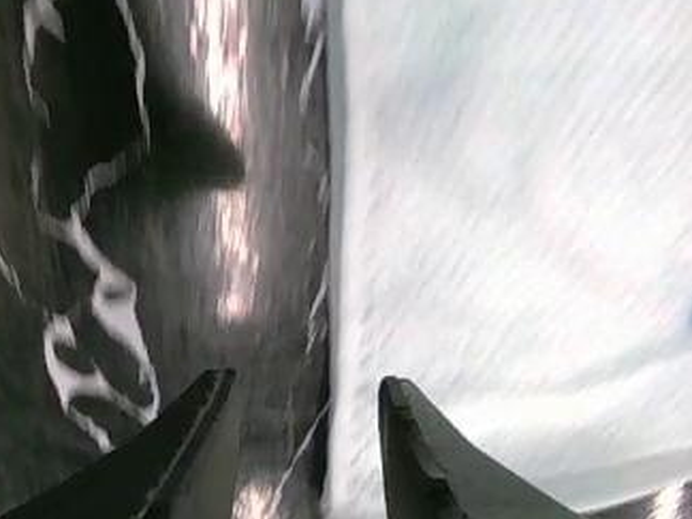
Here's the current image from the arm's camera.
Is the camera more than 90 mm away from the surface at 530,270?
yes
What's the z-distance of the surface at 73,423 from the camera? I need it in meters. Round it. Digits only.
0.21
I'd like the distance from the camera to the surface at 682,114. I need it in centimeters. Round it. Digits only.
22
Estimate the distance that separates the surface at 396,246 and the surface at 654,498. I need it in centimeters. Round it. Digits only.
15
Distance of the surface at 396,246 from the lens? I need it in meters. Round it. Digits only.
0.21
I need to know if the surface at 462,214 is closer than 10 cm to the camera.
no
